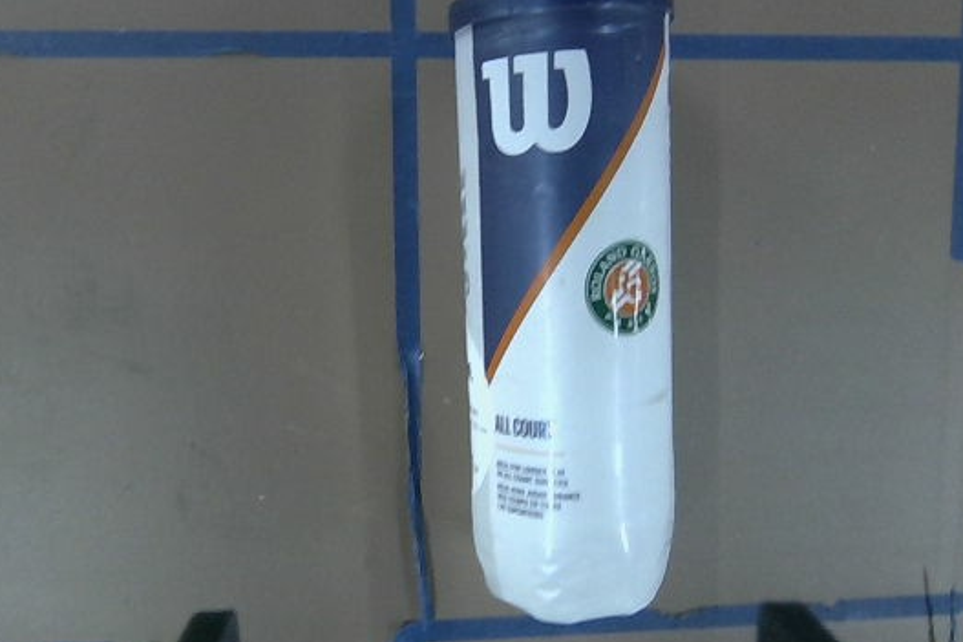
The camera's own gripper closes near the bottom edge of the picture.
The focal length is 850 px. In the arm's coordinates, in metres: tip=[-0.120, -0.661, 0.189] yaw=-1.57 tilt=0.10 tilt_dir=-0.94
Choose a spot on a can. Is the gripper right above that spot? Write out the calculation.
Can: at (561, 53)
Going straight down, the gripper lands at: (423, 434)
Gap right in the picture ≈ 0.041 m
Gap up in the picture ≈ 0.134 m
Picture right, in the arm's axes = (cos(yaw), sin(yaw)) = (cos(-1.57), sin(-1.57)) = (0.001, -1.000)
Picture up, in the arm's axes = (-sin(yaw), cos(yaw)) = (1.000, 0.001)
Move = gap right × picture right + gap up × picture up = 0.041 × (0.001, -1.000) + 0.134 × (1.000, 0.001) = (0.134, -0.041) m
Goal = tip + move = (-0.120, -0.661) + (0.134, -0.041) = (0.014, -0.702) m
Distance to move = √(0.134² + (-0.041)²) = 0.140 m
Lined up (within 0.02 m)? 0.140 ≥ 0.02, so no
